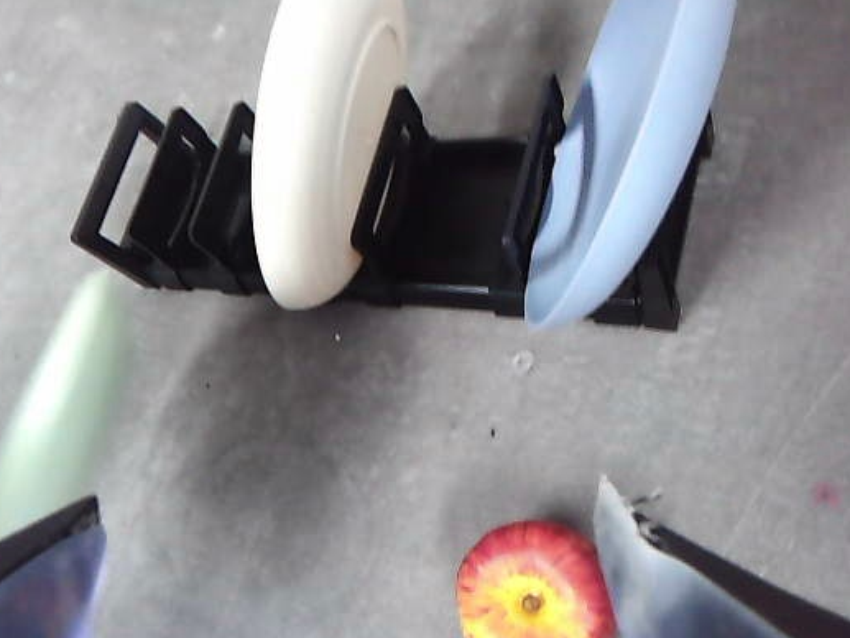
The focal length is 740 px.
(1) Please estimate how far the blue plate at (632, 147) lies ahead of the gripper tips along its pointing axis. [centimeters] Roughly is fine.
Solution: Looking down the gripper's axis, the fingertips are behind the blue plate at (632, 147) by 15 cm.
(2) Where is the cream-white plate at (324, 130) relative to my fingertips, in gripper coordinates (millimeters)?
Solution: In the tool frame, the offset from the fingertips to the cream-white plate at (324, 130) is 14 mm left, 53 mm up and 245 mm forward.
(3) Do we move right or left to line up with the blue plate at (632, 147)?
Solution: With respect to the fingers, the blue plate at (632, 147) is located on the right.
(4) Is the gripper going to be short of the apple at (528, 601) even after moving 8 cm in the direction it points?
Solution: yes
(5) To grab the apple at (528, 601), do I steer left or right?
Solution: In the photo, the apple at (528, 601) is found to the right of the gripper.
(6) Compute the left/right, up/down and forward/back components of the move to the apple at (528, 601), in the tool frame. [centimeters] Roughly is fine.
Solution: In the gripper frame, the offset from the fingertips to the apple at (528, 601) is 7 cm right, 13 cm down and 15 cm forward.
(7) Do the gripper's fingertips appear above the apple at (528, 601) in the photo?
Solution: Yes.
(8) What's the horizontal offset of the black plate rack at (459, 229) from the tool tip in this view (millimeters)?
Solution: The side offset from the fingertips to the black plate rack at (459, 229) works out to 64 mm right.
